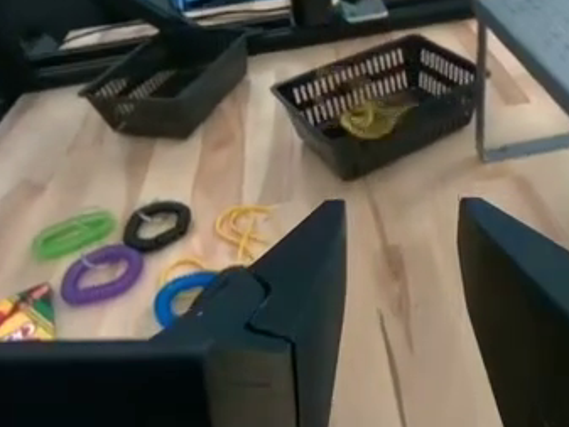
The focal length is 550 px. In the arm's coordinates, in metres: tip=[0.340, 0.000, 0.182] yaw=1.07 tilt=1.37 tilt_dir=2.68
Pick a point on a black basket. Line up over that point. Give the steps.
Black basket: pixel (407, 66)
Going straight down, the gripper lands: below the image
Gap right in the image ≈ 0.004 m
Gap up in the image ≈ 0.398 m
Image right, in the arm's axes = (cos(yaw), sin(yaw)) = (cos(1.07), sin(1.07)) = (0.480, 0.877)
Image up, in the arm's axes = (-sin(yaw), cos(yaw)) = (-0.877, 0.480)
Move = gap right * image right + gap up * image up = 0.004 * (0.480, 0.877) + 0.398 * (-0.877, 0.480) = (-0.347, 0.195) m
New position = tip + move = (0.340, 0.000) + (-0.347, 0.195) = (-0.007, 0.195) m
Length of the move = sqrt((-0.347)^2 + 0.195^2) = 0.398 m
Already lined up (within 0.02 m)? 0.398 >= 0.02, so no
